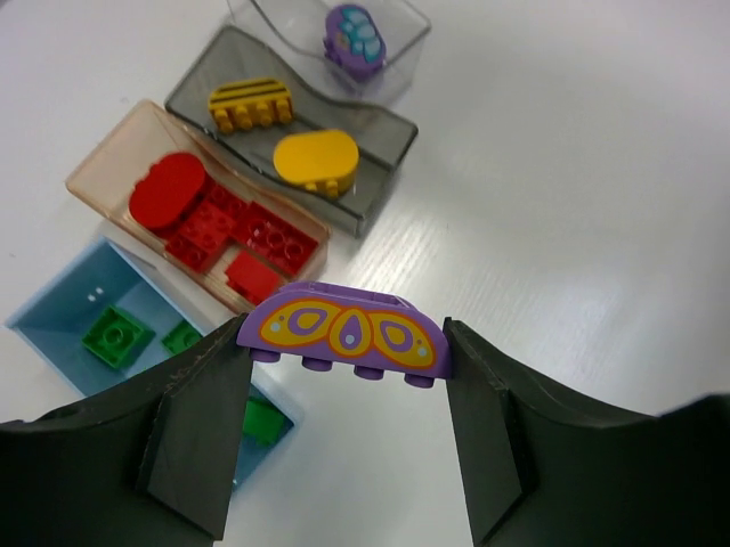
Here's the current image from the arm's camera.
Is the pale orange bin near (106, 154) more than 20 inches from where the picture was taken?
No.
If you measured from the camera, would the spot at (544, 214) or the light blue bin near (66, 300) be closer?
The light blue bin near (66, 300).
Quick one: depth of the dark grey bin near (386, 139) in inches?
14.7 inches.
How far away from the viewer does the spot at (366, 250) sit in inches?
14.0 inches.
